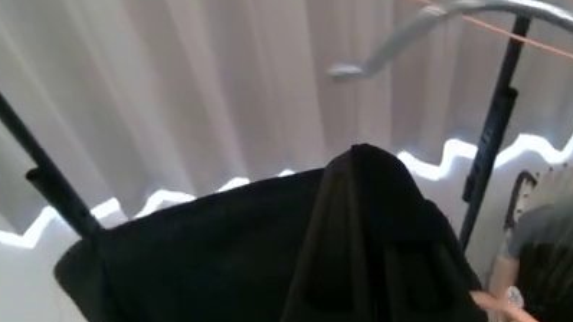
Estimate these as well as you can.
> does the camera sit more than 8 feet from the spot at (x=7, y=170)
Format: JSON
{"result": false}
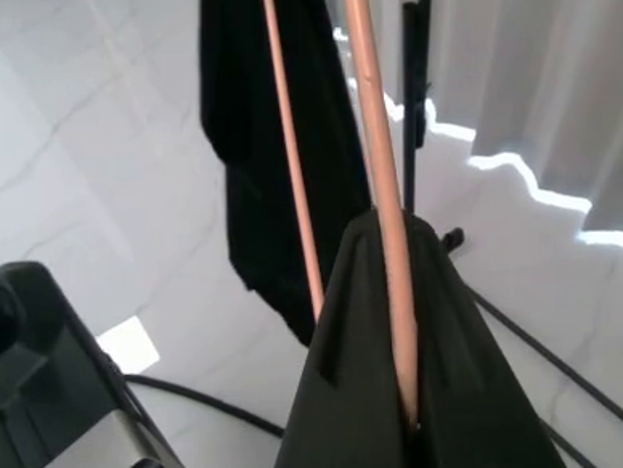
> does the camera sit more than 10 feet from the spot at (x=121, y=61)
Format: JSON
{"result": false}
